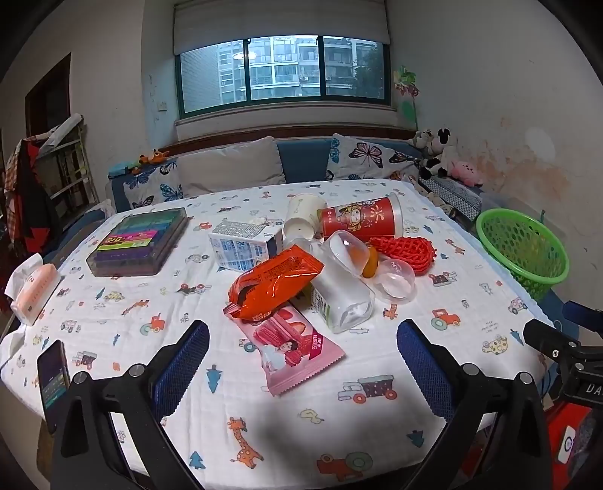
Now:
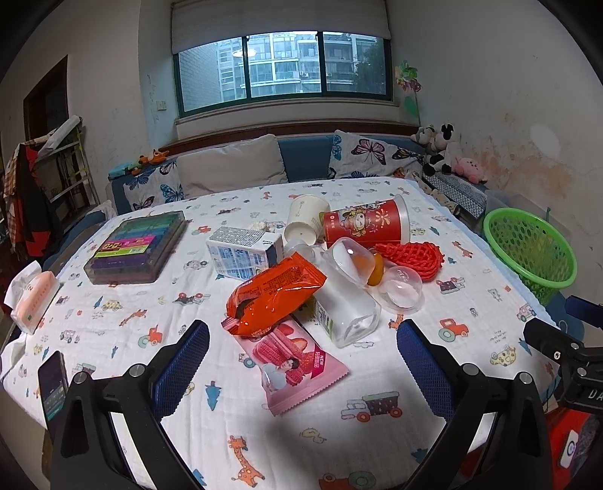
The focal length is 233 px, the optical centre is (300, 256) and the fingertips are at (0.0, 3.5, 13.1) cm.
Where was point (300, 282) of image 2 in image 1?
[299, 270]
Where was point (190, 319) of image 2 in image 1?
[191, 309]
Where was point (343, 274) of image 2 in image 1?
[340, 263]
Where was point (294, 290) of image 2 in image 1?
[294, 277]
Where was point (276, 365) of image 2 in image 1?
[275, 346]
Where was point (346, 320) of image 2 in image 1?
[342, 306]
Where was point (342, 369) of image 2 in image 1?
[338, 352]
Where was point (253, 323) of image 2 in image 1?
[254, 307]
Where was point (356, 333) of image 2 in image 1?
[352, 321]
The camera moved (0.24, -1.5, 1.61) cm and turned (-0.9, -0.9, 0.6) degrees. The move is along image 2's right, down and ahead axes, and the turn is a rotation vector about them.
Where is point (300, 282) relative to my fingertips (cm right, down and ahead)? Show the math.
In image 1: (299, 270)
Lens distortion: small
Without the rotation = (299, 270) rotated by (0.9, 0.9, -0.6) degrees = (303, 266)
Shift in y = 266 - 282 = -16 px
Pixels from centre = 266 - 256 = 10 px
Depth = (focal length * move down - pixels from centre * move ahead) / shift = (233 * (-1.5) - 10 * 1.61) / (-16) = (-349.5 - 16.1) / (-16) = -365.6 / (-16) = 22.9 cm
Right of the camera = (x - centre x) * depth / focal length = (300 - 300) * 22.9 / 233 = 0.0 cm
Down from the camera = (y - centre y) * depth / focal length = (282 - 256) * 22.9 / 233 = 2.6 cm
Offset = (right, down, depth) - fingertips = (0.0, 2.6, 22.9) - (0.0, 3.5, 13.1) = (0.0, -0.9, 9.8) cm
Between the fingers? no
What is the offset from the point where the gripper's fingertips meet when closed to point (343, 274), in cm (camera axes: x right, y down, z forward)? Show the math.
In image 1: (340, 263)
Lens distortion: small
Without the rotation = (340, 263) rotated by (0.9, 0.9, -0.6) degrees = (344, 259)
Shift in y = 259 - 274 = -15 px
Pixels from centre = 259 - 256 = 3 px
Depth = (focal length * move down - pixels from centre * move ahead) / shift = (233 * (-1.5) - 3 * 1.61) / (-15) = (-349.5 - 4.83) / (-15) = -354.33 / (-15) = 23.6 cm
Right of the camera = (x - centre x) * depth / focal length = (343 - 300) * 23.6 / 233 = 4.4 cm
Down from the camera = (y - centre y) * depth / focal length = (274 - 256) * 23.6 / 233 = 1.8 cm
Offset = (right, down, depth) - fingertips = (4.4, 1.8, 23.6) - (0.0, 3.5, 13.1) = (4.4, -1.7, 10.5) cm
Between the fingers? no
